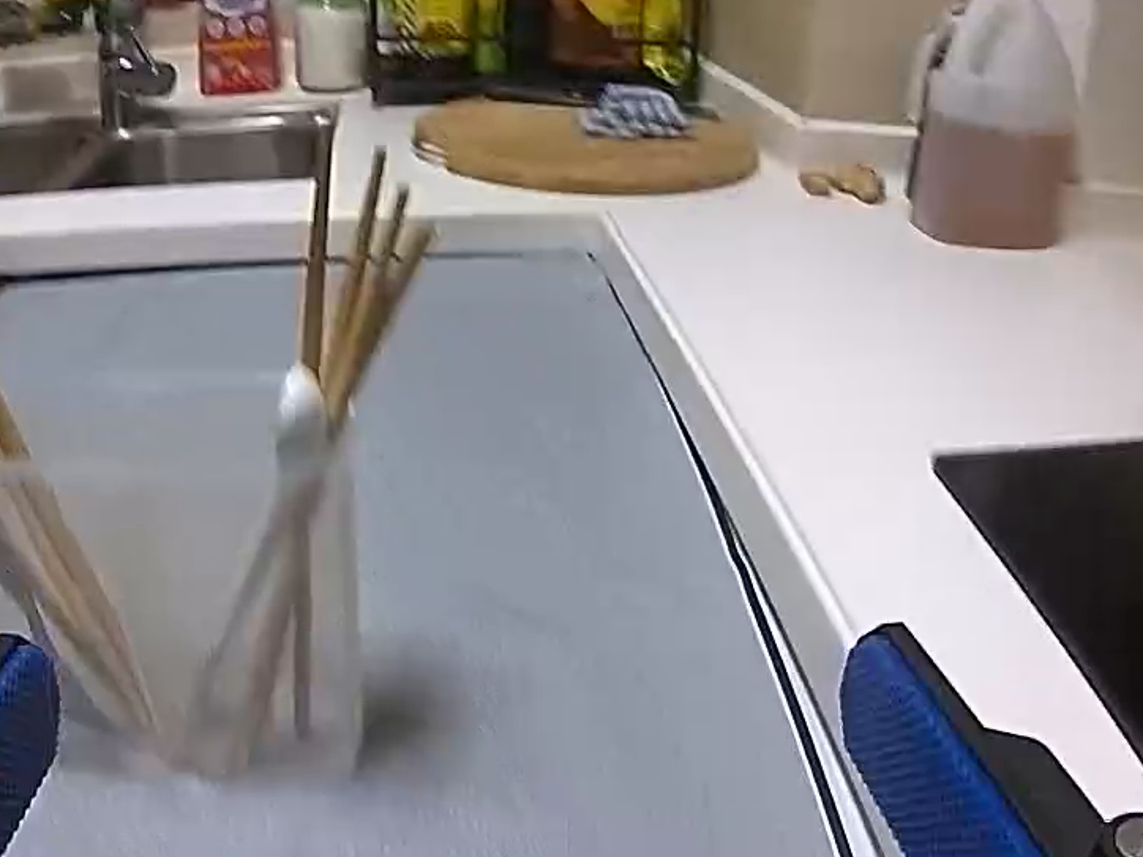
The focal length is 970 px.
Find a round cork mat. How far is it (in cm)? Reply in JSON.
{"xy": [583, 153], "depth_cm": 88.3}
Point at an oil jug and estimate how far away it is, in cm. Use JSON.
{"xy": [993, 119], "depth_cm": 68.2}
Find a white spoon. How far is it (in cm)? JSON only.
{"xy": [297, 419], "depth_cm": 27.9}
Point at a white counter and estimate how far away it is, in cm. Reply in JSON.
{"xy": [843, 354], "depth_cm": 55.5}
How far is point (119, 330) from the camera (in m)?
0.69
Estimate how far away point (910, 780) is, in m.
0.09
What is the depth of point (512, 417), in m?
0.58
